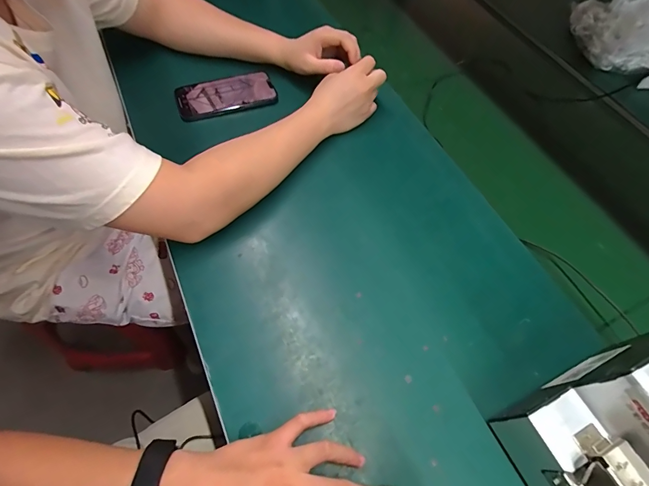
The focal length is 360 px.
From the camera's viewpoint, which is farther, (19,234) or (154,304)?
(154,304)

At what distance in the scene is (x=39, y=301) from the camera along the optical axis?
1.917 feet

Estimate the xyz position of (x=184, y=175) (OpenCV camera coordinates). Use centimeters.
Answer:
(-16.2, -7.9, 42.0)

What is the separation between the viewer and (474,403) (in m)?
0.394

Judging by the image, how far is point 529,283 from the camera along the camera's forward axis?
0.460 meters

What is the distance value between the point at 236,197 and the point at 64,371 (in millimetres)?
1286

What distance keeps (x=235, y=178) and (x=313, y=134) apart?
151 millimetres

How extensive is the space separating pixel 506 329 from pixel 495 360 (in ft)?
0.135

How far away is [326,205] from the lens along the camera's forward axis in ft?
1.658

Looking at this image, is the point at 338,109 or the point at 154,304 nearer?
the point at 338,109

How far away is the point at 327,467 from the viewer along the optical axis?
35.4 cm

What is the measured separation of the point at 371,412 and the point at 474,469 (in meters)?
0.110

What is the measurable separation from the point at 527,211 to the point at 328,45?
1.339ft

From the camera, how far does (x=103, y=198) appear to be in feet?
1.199

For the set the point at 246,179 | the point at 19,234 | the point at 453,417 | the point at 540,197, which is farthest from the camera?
the point at 540,197

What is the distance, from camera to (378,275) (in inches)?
18.09

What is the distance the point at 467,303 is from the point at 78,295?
59.8cm

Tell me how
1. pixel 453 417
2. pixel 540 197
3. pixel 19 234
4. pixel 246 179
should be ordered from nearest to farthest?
1. pixel 453 417
2. pixel 246 179
3. pixel 19 234
4. pixel 540 197

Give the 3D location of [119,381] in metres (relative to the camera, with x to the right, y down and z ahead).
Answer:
(-0.605, 0.410, 1.071)

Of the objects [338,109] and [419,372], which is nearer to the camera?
[419,372]

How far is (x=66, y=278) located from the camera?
59.1cm

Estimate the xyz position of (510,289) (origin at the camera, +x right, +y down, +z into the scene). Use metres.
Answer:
(0.233, 0.058, 0.455)

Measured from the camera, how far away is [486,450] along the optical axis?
0.365 m
